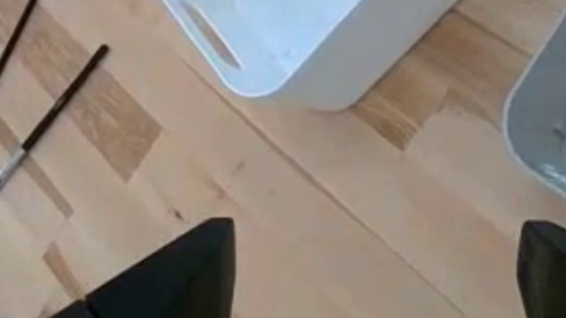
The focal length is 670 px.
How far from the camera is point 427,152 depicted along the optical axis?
0.35 metres

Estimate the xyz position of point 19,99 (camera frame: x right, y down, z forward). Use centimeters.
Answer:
(-20.5, -4.7, 52.9)

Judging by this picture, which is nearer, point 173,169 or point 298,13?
point 298,13

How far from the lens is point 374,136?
36.9 cm

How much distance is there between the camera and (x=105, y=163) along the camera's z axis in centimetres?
47.1

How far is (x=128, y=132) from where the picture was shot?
46.5cm

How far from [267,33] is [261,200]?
0.340 feet

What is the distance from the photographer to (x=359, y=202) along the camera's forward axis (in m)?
0.37

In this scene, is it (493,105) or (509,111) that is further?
(493,105)

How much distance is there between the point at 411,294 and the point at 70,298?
0.808 ft

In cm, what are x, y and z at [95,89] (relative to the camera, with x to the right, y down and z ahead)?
(-13.5, -5.1, 48.8)

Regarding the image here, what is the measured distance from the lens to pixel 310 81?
1.073 feet

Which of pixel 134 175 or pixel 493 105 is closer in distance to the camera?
pixel 493 105

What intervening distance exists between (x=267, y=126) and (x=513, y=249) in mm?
162

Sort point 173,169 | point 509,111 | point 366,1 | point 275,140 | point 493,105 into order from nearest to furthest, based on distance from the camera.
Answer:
point 509,111 < point 366,1 < point 493,105 < point 275,140 < point 173,169

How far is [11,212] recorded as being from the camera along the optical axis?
514 mm

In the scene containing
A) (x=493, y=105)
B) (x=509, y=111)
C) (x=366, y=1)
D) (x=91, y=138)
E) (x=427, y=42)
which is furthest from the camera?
(x=91, y=138)

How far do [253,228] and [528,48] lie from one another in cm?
18.6

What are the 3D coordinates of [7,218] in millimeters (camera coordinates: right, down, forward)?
(-207, 44, 514)

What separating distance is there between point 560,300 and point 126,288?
2.26 inches

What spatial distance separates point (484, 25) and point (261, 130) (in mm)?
146

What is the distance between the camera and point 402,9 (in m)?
0.32

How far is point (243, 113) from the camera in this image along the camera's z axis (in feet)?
1.37
